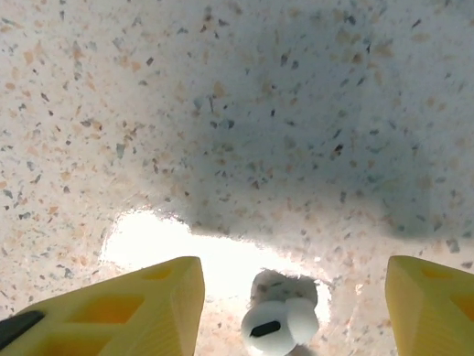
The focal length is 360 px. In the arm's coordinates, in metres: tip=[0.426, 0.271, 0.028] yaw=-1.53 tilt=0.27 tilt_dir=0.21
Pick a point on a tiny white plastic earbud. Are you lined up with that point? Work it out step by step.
Tiny white plastic earbud: at (279, 323)
Spot straight below the gripper: (295, 246)
Gap right in the image ≈ -0.005 m
Gap up in the image ≈ -0.019 m
Image right, in the arm's axes = (cos(yaw), sin(yaw)) = (cos(-1.53), sin(-1.53)) = (0.041, -0.999)
Image up, in the arm's axes = (-sin(yaw), cos(yaw)) = (0.999, 0.041)
Move = gap right · image right + gap up · image up = -0.005 · (0.041, -0.999) + (-0.019) · (0.999, 0.041) = (-0.019, 0.004) m
Goal = tip + move = (0.426, 0.271) + (-0.019, 0.004) = (0.407, 0.275) m
Distance to move = √((-0.019)² + 0.004²) = 0.019 m
Lined up (within 0.02 m)? 0.019 < 0.02, so yes
